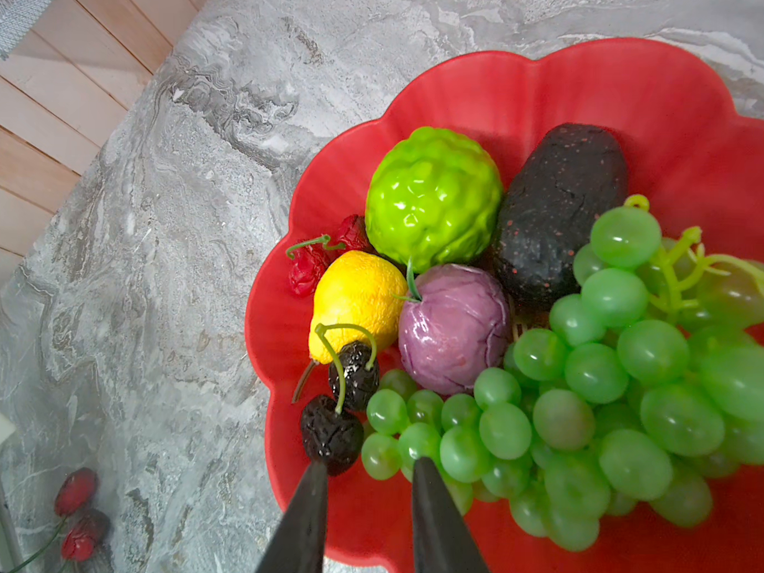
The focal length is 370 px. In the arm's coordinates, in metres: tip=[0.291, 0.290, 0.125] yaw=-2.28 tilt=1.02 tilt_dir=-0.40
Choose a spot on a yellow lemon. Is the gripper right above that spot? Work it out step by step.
Yellow lemon: pixel (359, 293)
Where the gripper would land: (459, 476)
Error right in the picture ≈ -0.030 m
Error up in the picture ≈ 0.076 m
Picture right, in the arm's axes = (cos(yaw), sin(yaw)) = (cos(-2.28), sin(-2.28)) = (-0.651, -0.759)
Picture up, in the arm's axes = (-sin(yaw), cos(yaw)) = (0.759, -0.651)
Move = error right × picture right + error up × picture up = -0.030 × (-0.651, -0.759) + 0.076 × (0.759, -0.651) = (0.077, -0.027) m
Target = tip + move = (0.291, 0.290) + (0.077, -0.027) = (0.368, 0.263) m
Distance to move = √(0.077² + (-0.027)²) = 0.082 m
Lined up (within 0.02 m)? 0.082 ≥ 0.02, so no
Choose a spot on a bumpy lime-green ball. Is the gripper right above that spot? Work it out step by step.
Bumpy lime-green ball: pixel (434, 196)
Where the gripper would land: (459, 476)
Error right in the picture ≈ 0.016 m, after correcting for the viewing angle (in raw pixels, the point is left of the landing spot)
Error up in the picture ≈ 0.104 m
Picture right, in the arm's axes = (cos(yaw), sin(yaw)) = (cos(-2.28), sin(-2.28)) = (-0.651, -0.759)
Picture up, in the arm's axes = (-sin(yaw), cos(yaw)) = (0.759, -0.651)
Move = error right × picture right + error up × picture up = 0.016 × (-0.651, -0.759) + 0.104 × (0.759, -0.651) = (0.069, -0.080) m
Target = tip + move = (0.291, 0.290) + (0.069, -0.080) = (0.360, 0.210) m
Distance to move = √(0.069² + (-0.080)²) = 0.106 m
Lined up (within 0.02 m)? 0.106 ≥ 0.02, so no
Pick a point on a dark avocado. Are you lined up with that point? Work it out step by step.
Dark avocado: pixel (561, 201)
Where the gripper would land: (459, 476)
Error right in the picture ≈ 0.067 m
Error up in the picture ≈ 0.094 m
Picture right, in the arm's axes = (cos(yaw), sin(yaw)) = (cos(-2.28), sin(-2.28)) = (-0.651, -0.759)
Picture up, in the arm's axes = (-sin(yaw), cos(yaw)) = (0.759, -0.651)
Move = error right × picture right + error up × picture up = 0.067 × (-0.651, -0.759) + 0.094 × (0.759, -0.651) = (0.028, -0.112) m
Target = tip + move = (0.291, 0.290) + (0.028, -0.112) = (0.319, 0.178) m
Distance to move = √(0.028² + (-0.112)²) = 0.115 m
Lined up (within 0.02 m)? 0.115 ≥ 0.02, so no
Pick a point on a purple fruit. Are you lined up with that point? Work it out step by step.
Purple fruit: pixel (455, 328)
Where the gripper would land: (459, 476)
Error right in the picture ≈ 0.016 m
Error up in the picture ≈ 0.052 m
Picture right, in the arm's axes = (cos(yaw), sin(yaw)) = (cos(-2.28), sin(-2.28)) = (-0.651, -0.759)
Picture up, in the arm's axes = (-sin(yaw), cos(yaw)) = (0.759, -0.651)
Move = error right × picture right + error up × picture up = 0.016 × (-0.651, -0.759) + 0.052 × (0.759, -0.651) = (0.029, -0.046) m
Target = tip + move = (0.291, 0.290) + (0.029, -0.046) = (0.320, 0.244) m
Distance to move = √(0.029² + (-0.046)²) = 0.054 m
Lined up (within 0.02 m)? 0.054 ≥ 0.02, so no
